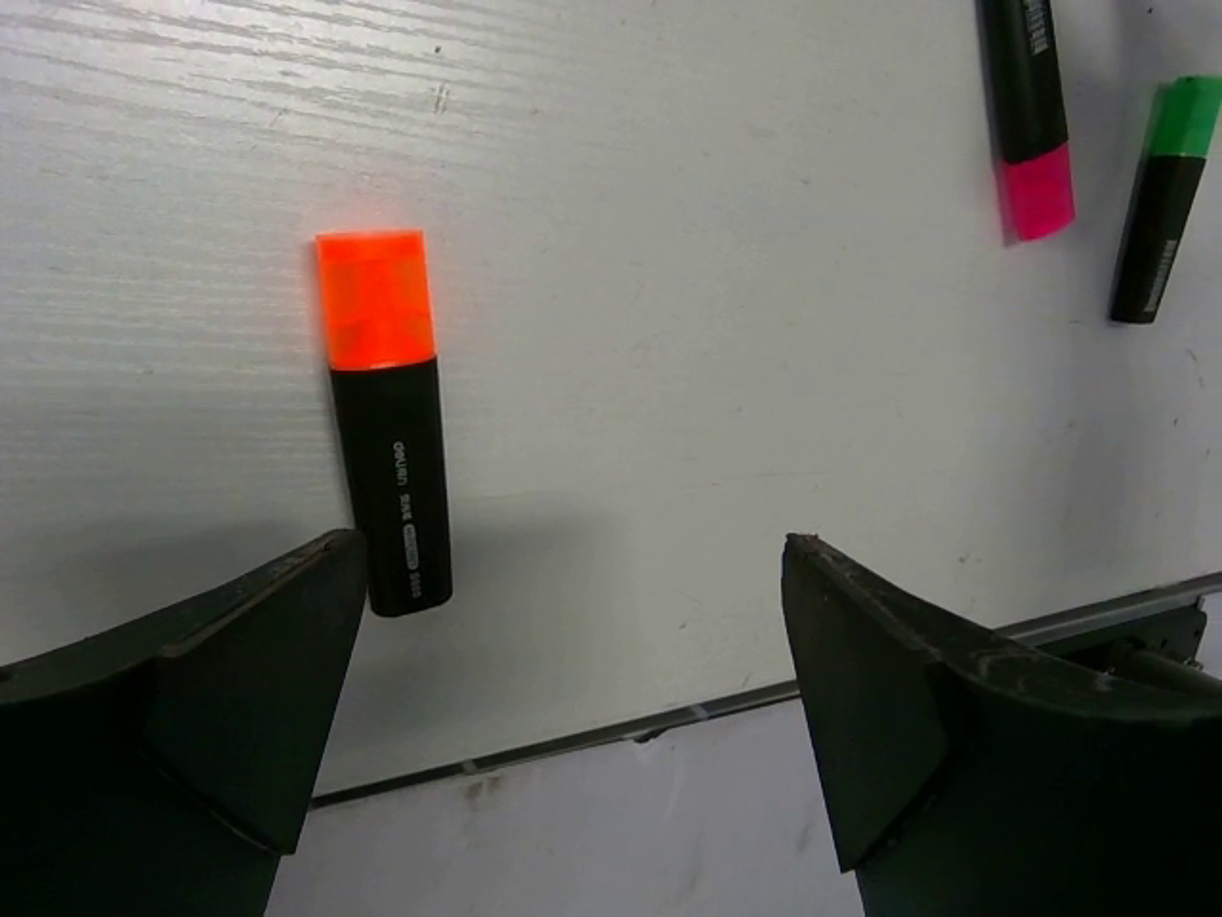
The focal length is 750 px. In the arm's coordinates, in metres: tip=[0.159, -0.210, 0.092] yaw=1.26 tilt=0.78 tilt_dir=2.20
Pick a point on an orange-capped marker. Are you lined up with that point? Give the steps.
Orange-capped marker: pixel (371, 272)
Where the gripper would land if lowered straight down: (450, 465)
Error right in the image ≈ -0.018 m
Error up in the image ≈ 0.052 m
Image right, in the arm's axes = (cos(yaw), sin(yaw)) = (cos(1.26), sin(1.26)) = (0.306, 0.952)
Image up, in the arm's axes = (-sin(yaw), cos(yaw)) = (-0.952, 0.306)
Move = error right × image right + error up × image up = -0.018 × (0.306, 0.952) + 0.052 × (-0.952, 0.306) = (-0.055, -0.001) m
Goal = tip + move = (0.159, -0.210) + (-0.055, -0.001) = (0.104, -0.211) m
Distance to move = √((-0.055)² + (-0.001)²) = 0.055 m
Lined up (within 0.02 m)? 0.055 ≥ 0.02, so no
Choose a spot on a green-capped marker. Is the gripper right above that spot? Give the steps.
Green-capped marker: pixel (1186, 106)
Where the gripper would land if lowered straight down: (450, 465)
Error right in the image ≈ 0.329 m
Error up in the image ≈ 0.117 m
Image right, in the arm's axes = (cos(yaw), sin(yaw)) = (cos(1.26), sin(1.26)) = (0.306, 0.952)
Image up, in the arm's axes = (-sin(yaw), cos(yaw)) = (-0.952, 0.306)
Move = error right × image right + error up × image up = 0.329 × (0.306, 0.952) + 0.117 × (-0.952, 0.306) = (-0.011, 0.349) m
Goal = tip + move = (0.159, -0.210) + (-0.011, 0.349) = (0.148, 0.139) m
Distance to move = √((-0.011)² + 0.349²) = 0.349 m
Lined up (within 0.02 m)? 0.349 ≥ 0.02, so no
